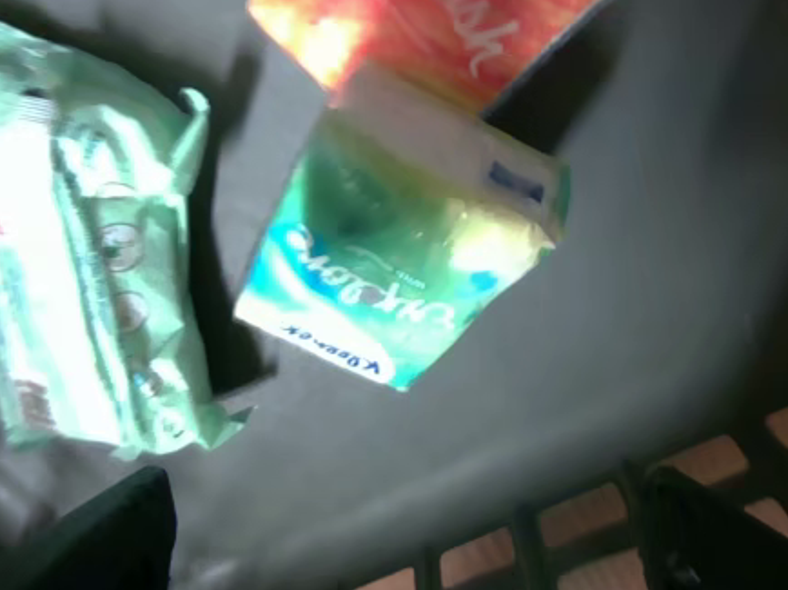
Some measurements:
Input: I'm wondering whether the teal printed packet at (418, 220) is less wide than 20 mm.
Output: no
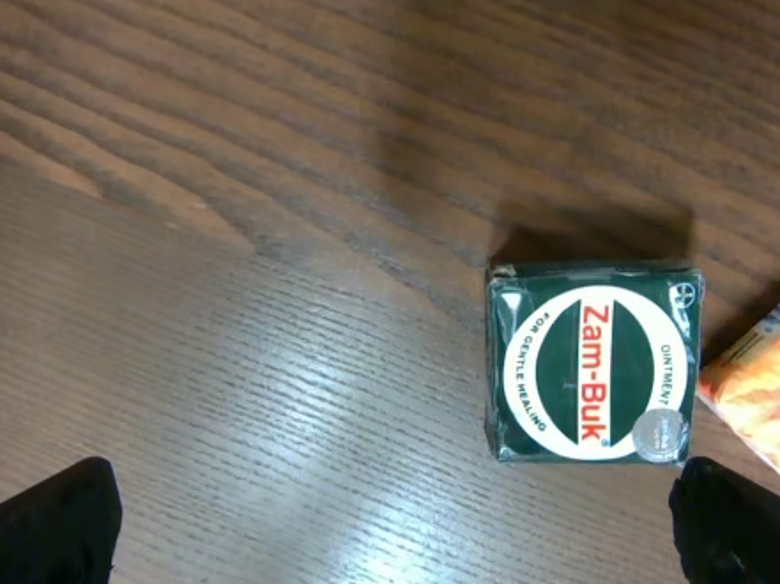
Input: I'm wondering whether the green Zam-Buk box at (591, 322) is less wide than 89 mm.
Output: yes
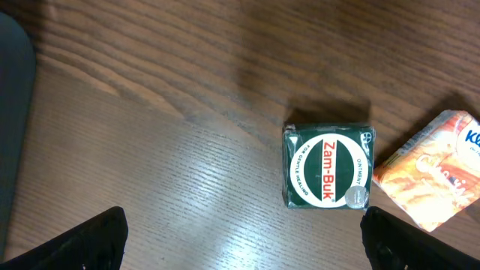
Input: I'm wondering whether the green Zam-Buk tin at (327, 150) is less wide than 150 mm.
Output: yes
